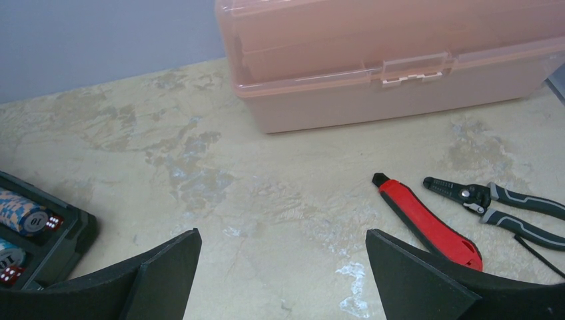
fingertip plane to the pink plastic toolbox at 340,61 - 24.3 cm
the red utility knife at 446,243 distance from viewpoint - 32.2 cm
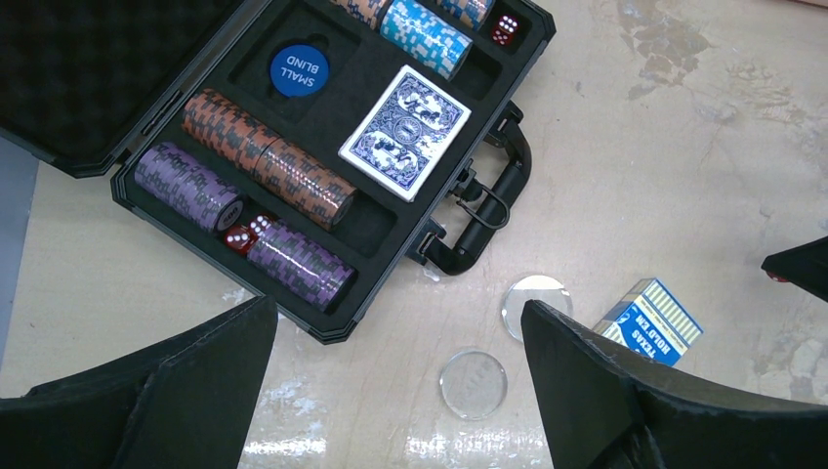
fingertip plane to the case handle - 14.1 cm
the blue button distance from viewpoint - 35.0 cm
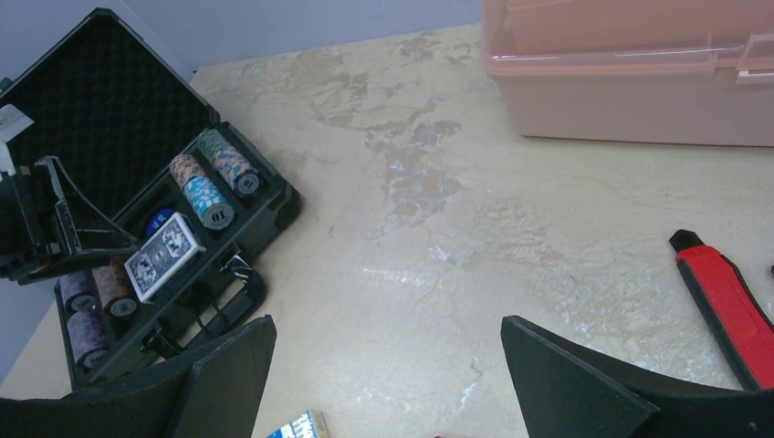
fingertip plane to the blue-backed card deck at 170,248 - 24.2 cm
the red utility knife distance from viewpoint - 26.9 cm
